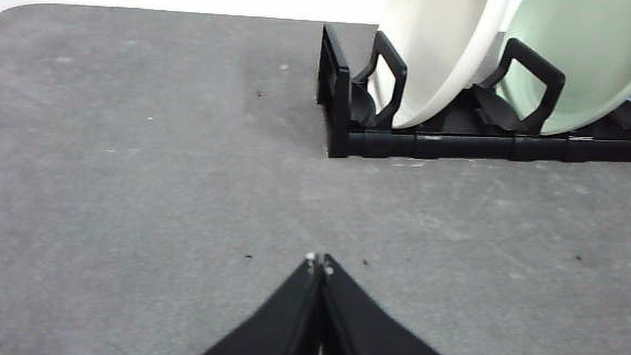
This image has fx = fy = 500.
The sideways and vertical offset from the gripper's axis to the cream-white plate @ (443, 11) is 11.2 centimetres right and 4.9 centimetres up.
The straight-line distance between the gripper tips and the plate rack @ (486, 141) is 33.6 centimetres.
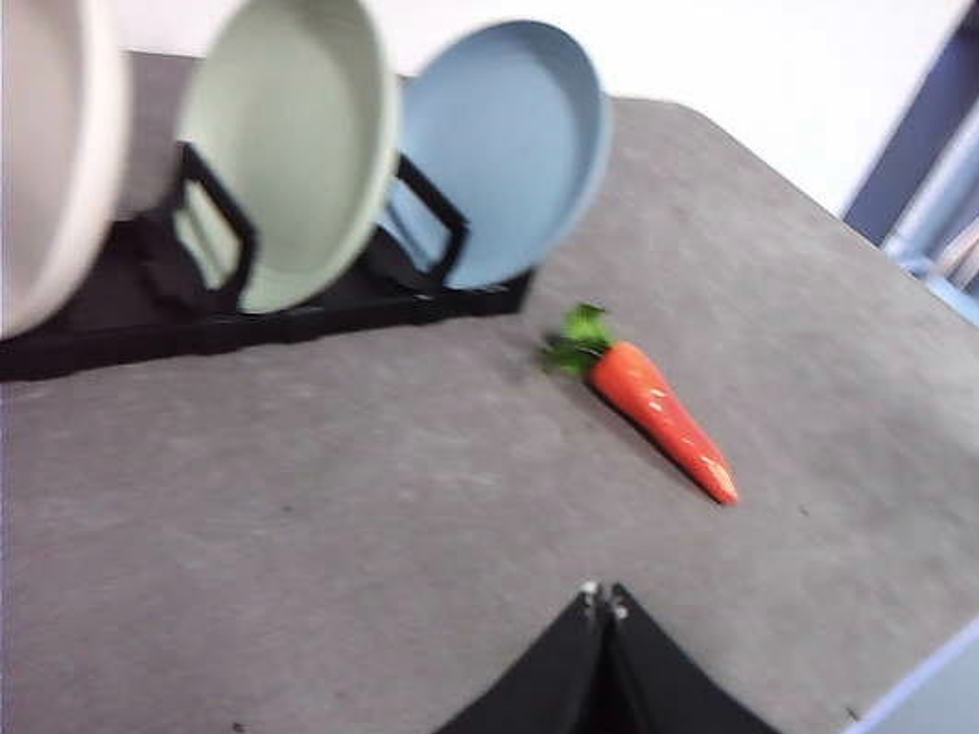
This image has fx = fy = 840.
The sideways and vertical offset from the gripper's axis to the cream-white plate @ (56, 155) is 26.0 centimetres left and 6.0 centimetres up.
